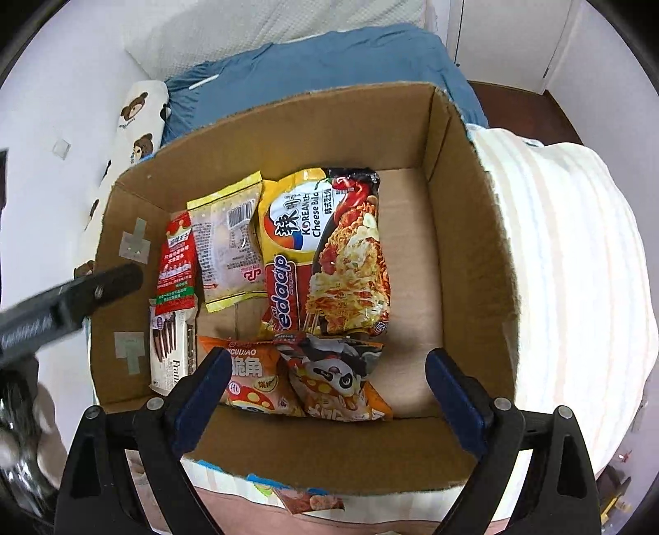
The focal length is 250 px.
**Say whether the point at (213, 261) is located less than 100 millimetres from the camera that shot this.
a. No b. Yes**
a

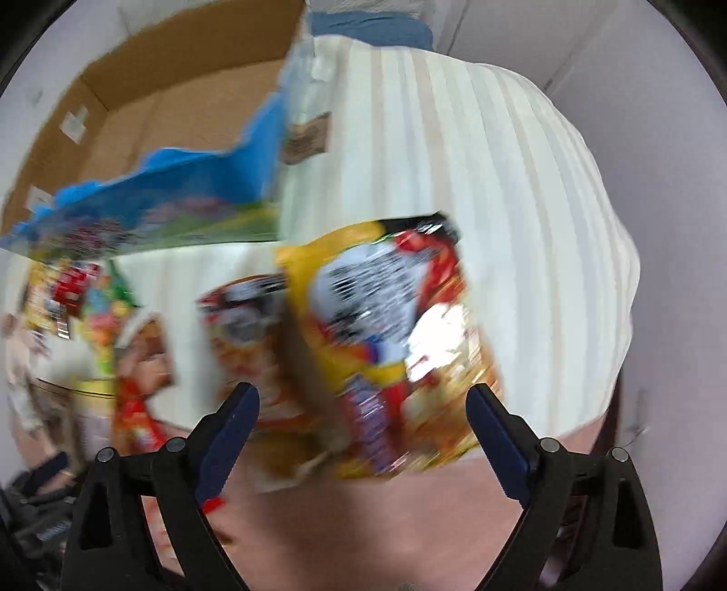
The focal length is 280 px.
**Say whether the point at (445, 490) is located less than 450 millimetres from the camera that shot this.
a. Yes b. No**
a

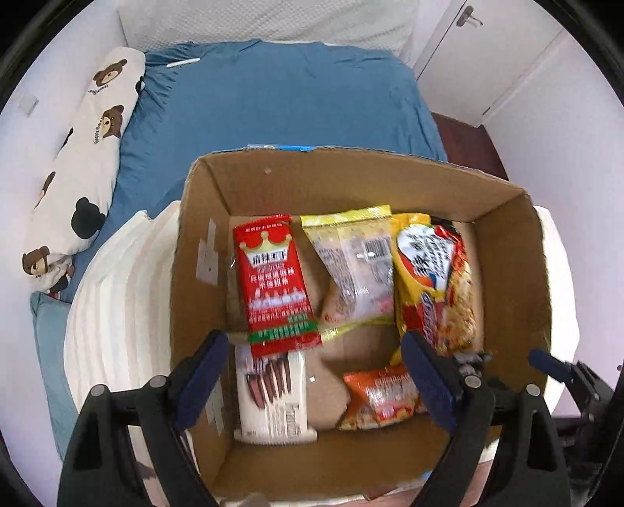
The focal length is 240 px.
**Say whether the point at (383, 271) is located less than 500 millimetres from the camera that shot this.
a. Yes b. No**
a

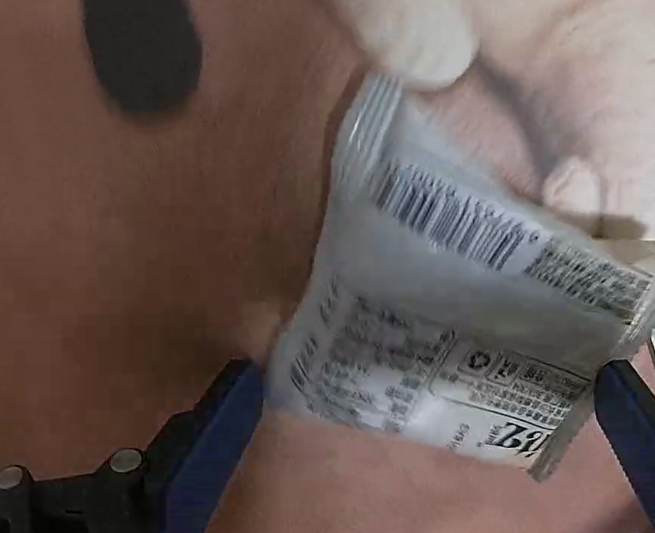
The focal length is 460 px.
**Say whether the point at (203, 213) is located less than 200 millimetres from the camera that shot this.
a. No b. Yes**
b

